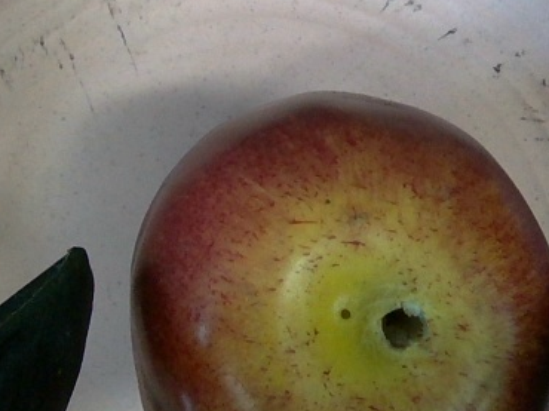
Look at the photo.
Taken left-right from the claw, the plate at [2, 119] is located 0.08 m left.
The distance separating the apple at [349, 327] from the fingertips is 0.02 m.
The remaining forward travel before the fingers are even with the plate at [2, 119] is 0.06 m.
